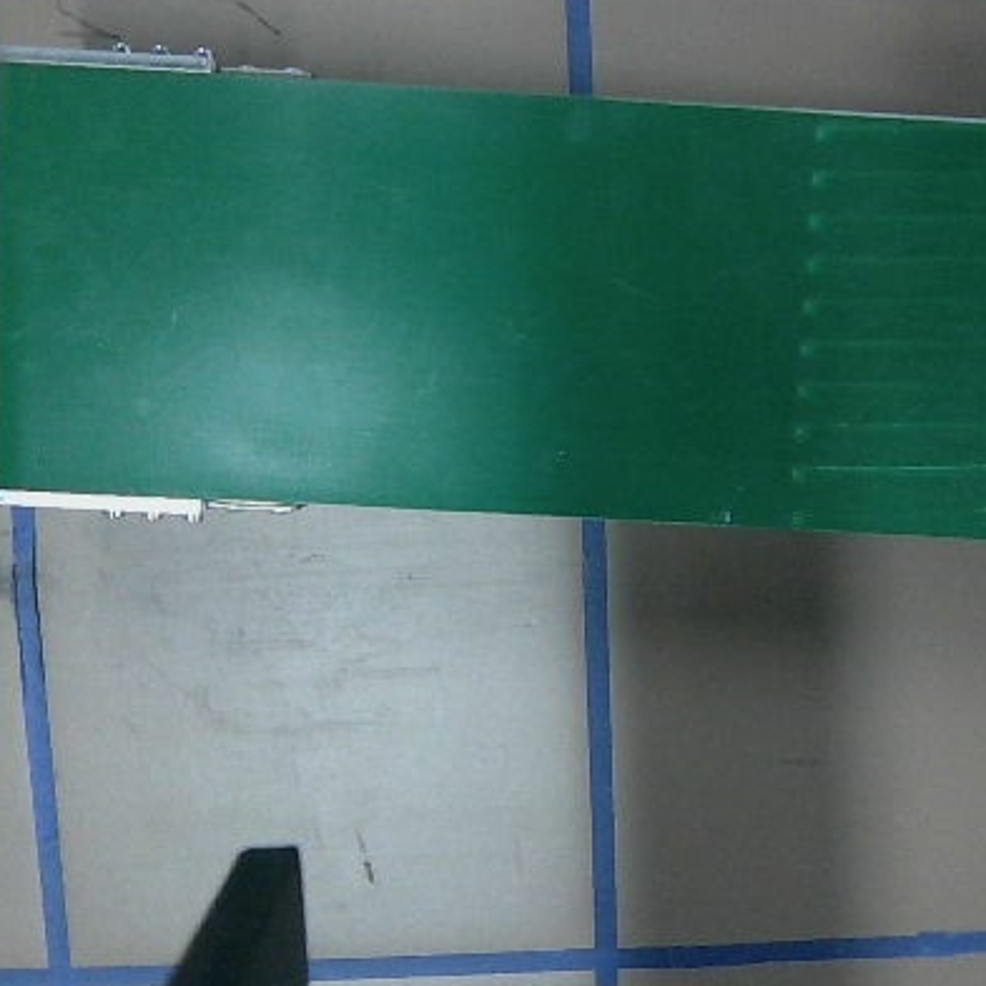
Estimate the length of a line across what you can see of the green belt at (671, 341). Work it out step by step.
Real size ~ 14.8 cm
Endpoints: (662, 519), (685, 106)
Apparent size = sqrt((685 - 662)**2 + (519 - 106)**2) = 414 px
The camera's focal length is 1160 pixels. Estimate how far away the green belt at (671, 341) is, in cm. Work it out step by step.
Distance from the camera = focal length * real size / apparent size = 1160 * 14.8 / 414 = 41.5 cm
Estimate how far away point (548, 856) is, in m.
0.51
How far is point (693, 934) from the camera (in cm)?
51.6
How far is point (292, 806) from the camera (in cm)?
50.9
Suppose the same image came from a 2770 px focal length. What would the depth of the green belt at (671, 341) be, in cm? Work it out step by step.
Distance from the camera = focal length * real size / apparent size = 2770 * 14.8 / 414 = 99.0 cm
